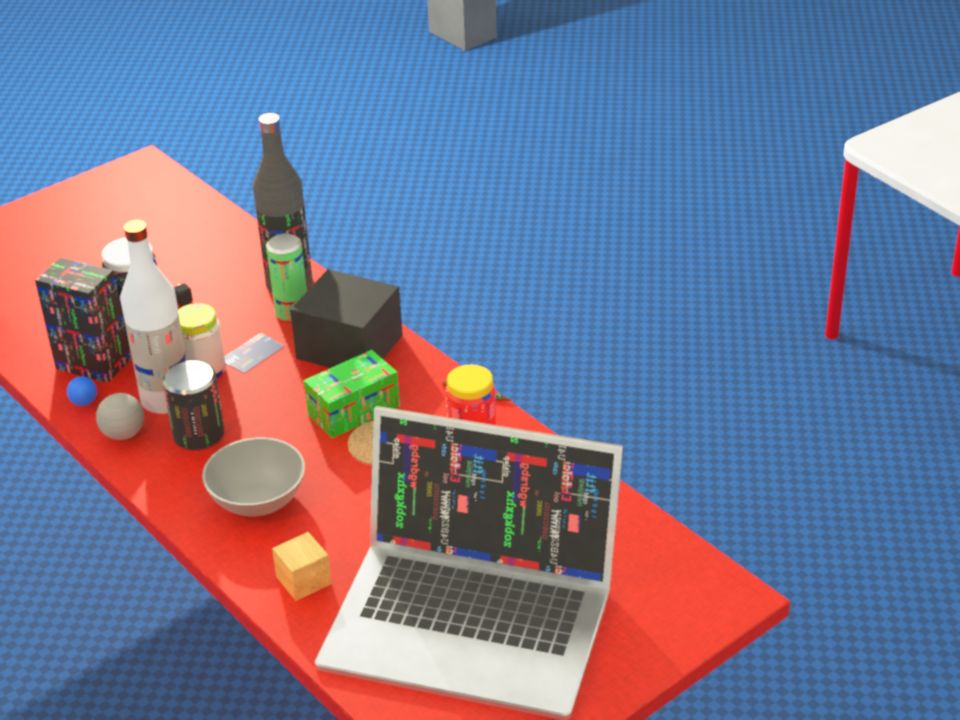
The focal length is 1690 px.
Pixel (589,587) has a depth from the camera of 2.14 m.
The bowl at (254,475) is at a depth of 2.33 m.
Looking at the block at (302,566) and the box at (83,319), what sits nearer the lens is the block.
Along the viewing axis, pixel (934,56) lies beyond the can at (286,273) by 1.94 m.
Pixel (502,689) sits 2.01 m from the camera.
